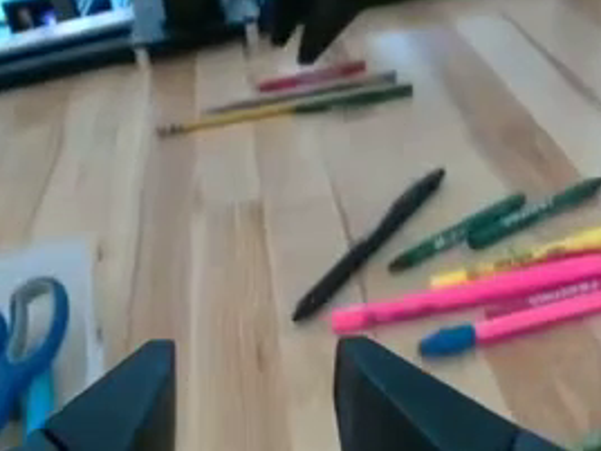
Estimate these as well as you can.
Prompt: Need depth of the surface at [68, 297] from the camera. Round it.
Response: Roughly 36cm.

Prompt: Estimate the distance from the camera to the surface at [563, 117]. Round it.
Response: Roughly 48cm.

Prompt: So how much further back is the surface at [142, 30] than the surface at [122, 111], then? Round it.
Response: Roughly 9cm.

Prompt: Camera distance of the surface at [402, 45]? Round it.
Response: Roughly 62cm.

